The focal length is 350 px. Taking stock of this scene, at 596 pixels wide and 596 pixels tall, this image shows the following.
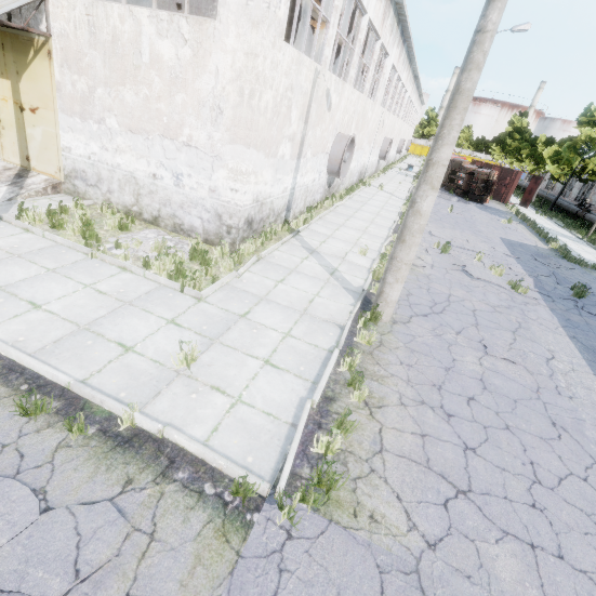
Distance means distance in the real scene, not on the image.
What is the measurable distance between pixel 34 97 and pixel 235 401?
11.4 metres

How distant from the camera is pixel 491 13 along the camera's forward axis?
542 centimetres

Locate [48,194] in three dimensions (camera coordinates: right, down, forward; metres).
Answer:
(-7.95, -3.32, 10.71)

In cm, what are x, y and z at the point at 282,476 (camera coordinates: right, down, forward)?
(-18, 209, 420)

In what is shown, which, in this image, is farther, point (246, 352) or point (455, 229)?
point (455, 229)

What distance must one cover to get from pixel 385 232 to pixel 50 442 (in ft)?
45.8

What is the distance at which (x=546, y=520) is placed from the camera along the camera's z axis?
464cm

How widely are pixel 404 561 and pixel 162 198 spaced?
9745 mm

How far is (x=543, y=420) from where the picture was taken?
251 inches

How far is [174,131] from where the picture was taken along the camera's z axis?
8936 millimetres

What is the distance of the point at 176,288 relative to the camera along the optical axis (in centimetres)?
746

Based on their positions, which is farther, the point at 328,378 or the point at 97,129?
the point at 97,129

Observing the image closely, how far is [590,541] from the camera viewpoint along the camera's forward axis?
453 centimetres

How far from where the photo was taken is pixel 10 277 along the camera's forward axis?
21.7 ft

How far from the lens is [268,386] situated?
5.61 metres

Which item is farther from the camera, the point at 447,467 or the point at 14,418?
the point at 447,467

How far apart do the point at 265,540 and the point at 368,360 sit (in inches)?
147

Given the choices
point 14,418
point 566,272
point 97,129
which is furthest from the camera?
point 566,272

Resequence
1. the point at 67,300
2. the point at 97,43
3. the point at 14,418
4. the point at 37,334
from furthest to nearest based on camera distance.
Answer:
the point at 97,43, the point at 67,300, the point at 37,334, the point at 14,418

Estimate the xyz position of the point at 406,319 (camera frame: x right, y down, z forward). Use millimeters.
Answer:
(2643, 510, 8565)

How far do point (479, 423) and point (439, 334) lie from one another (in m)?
2.65

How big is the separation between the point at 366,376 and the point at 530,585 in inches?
126

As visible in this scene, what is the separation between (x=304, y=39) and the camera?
31.2 ft
